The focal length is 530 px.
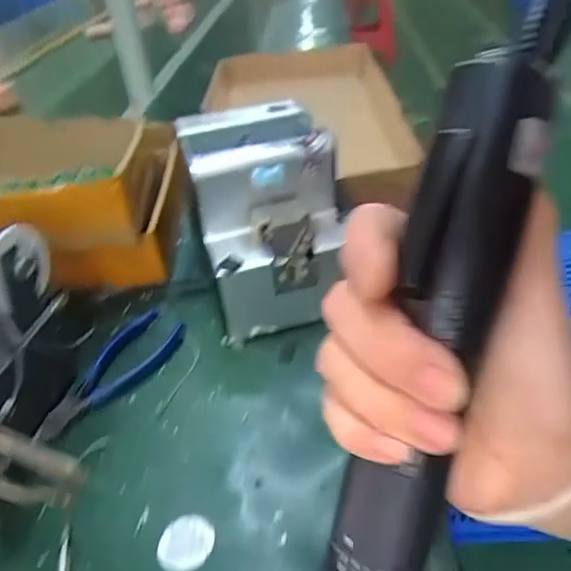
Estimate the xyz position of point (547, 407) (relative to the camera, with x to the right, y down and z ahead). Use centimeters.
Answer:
(8.8, 4.1, 17.7)

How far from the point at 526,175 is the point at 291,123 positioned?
360 millimetres

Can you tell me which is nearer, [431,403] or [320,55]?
[431,403]

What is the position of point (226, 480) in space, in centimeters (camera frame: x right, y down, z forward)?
(-4.1, 13.6, 36.6)

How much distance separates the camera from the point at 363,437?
166mm

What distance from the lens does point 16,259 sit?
1.239 feet

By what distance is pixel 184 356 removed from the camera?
0.46m

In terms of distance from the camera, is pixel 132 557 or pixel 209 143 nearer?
pixel 132 557

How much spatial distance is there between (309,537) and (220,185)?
0.27m

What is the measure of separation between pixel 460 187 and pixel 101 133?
525mm

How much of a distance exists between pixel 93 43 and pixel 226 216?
1.20 metres

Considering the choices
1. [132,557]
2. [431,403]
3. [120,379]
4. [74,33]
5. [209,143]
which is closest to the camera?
[431,403]

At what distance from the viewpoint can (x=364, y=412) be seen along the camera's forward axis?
0.17m

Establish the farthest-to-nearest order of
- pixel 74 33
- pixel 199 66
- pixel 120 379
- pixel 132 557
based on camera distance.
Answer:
pixel 74 33
pixel 199 66
pixel 120 379
pixel 132 557

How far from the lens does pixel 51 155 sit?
24.53 inches

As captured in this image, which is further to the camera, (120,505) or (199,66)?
(199,66)

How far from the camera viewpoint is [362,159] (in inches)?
37.83

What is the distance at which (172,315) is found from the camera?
0.49m

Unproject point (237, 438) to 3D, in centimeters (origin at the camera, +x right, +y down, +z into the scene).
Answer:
(-3.6, 11.4, 39.4)

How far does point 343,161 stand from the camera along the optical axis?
3.222 feet

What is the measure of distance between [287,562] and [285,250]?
23.5 cm

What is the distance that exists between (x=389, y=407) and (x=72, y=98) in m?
1.73

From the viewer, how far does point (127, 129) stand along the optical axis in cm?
59.0
